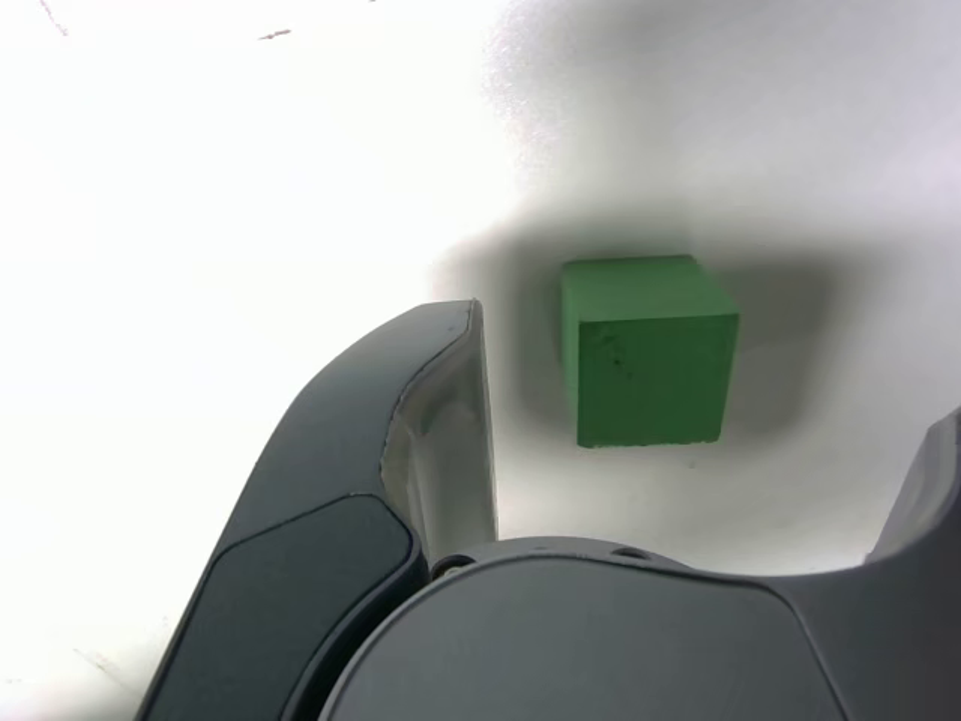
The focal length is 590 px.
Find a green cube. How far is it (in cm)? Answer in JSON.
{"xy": [647, 352], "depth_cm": 14.5}
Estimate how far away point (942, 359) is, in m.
0.19
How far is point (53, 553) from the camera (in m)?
0.25
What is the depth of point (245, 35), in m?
0.15
